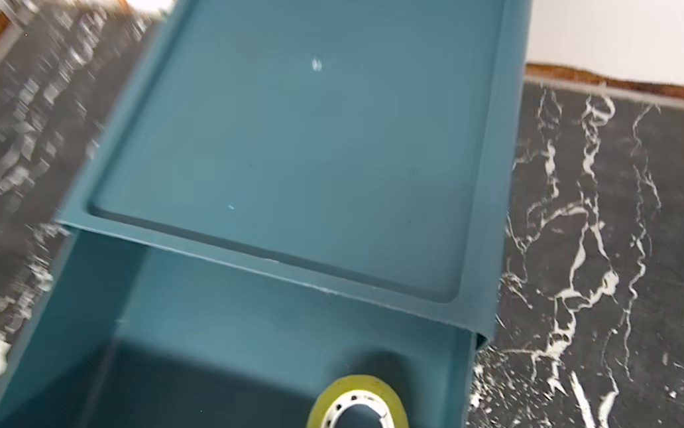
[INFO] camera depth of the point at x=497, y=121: 19.0 cm
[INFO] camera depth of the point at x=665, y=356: 35.4 cm
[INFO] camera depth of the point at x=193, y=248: 18.0 cm
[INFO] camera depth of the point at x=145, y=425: 22.4 cm
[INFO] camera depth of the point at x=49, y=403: 20.3 cm
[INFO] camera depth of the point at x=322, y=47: 22.7 cm
